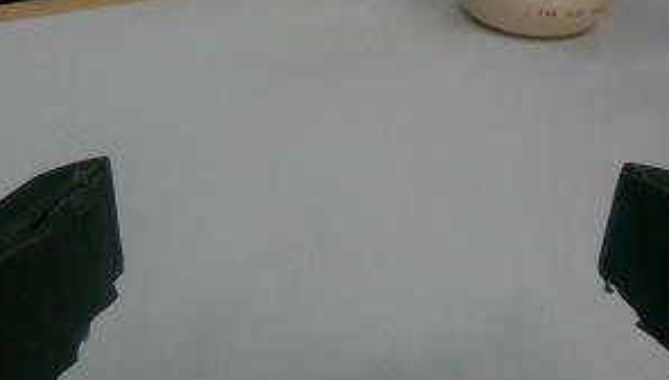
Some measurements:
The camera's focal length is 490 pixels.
point x=595, y=157 distance from lens	245 millimetres
proximity winner point x=464, y=331 vs point x=175, y=179	Point x=464, y=331
point x=496, y=274 depth estimate	191 millimetres
Euclidean point x=595, y=157–point x=464, y=331	128 millimetres
